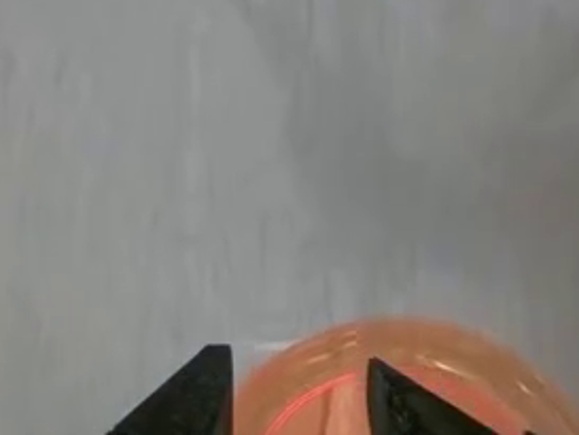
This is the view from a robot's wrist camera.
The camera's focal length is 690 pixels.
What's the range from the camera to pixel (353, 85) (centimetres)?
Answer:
31.4 cm
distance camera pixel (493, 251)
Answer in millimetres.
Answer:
294 mm
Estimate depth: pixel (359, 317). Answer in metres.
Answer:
0.278 m
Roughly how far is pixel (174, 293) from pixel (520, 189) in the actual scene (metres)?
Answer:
0.153 m
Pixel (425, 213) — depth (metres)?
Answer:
0.297 m
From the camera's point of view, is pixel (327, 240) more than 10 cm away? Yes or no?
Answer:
yes
